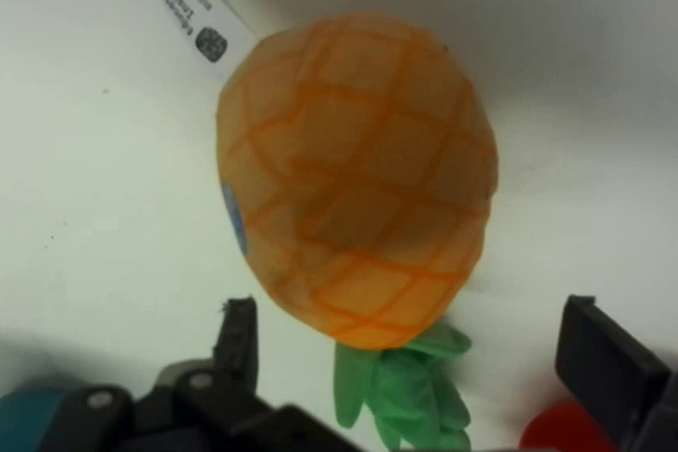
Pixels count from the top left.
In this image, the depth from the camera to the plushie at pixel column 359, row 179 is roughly 5.6 in.
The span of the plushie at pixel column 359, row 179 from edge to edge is 2.8 in.
